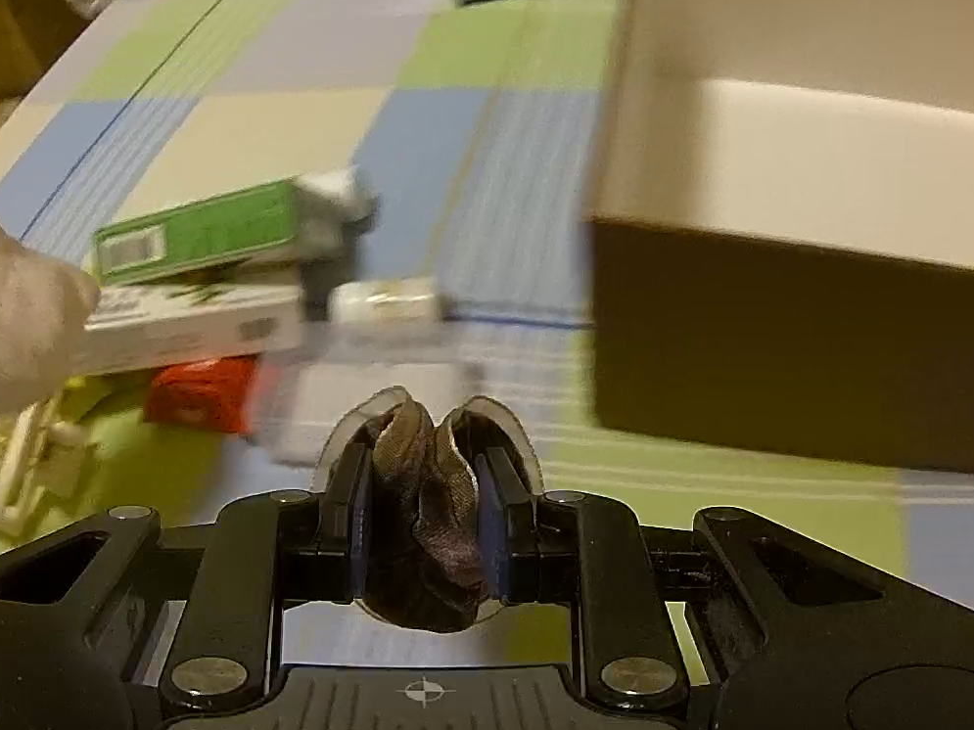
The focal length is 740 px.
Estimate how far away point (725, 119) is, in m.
0.391
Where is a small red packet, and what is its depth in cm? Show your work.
Location: (205, 396)
Endpoints: (194, 427), (204, 361)
Apparent span = √((204 - 194)² + (427 - 361)²) = 67 px
Actual span ≈ 3.1 cm
Depth = focal length · actual span / apparent span = 740 · 3.1 / 67 = 34.2 cm
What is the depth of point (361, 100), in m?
0.470
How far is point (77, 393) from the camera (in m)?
0.342
